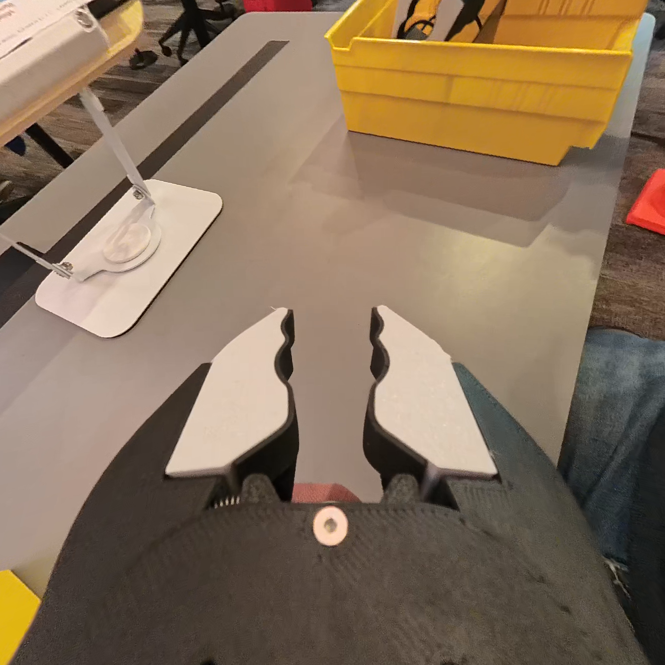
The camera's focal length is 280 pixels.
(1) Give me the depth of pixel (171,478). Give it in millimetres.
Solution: Roughly 60mm from the viewpoint.
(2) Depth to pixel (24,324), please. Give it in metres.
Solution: Roughly 0.335m.
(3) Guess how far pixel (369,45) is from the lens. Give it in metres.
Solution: Roughly 0.290m.
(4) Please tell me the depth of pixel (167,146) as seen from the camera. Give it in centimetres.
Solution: 45.1cm.
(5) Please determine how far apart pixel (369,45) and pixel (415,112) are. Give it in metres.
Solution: They're about 0.080m apart.
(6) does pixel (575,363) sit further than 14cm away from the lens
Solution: Yes.
